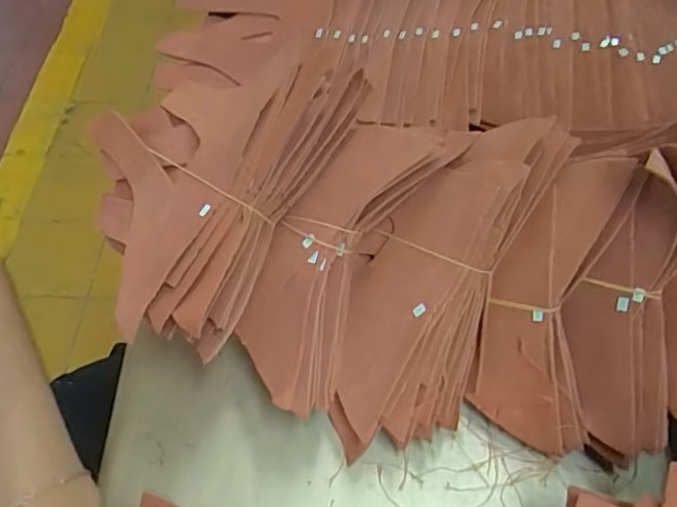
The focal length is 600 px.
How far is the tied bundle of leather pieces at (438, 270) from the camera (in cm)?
35.6
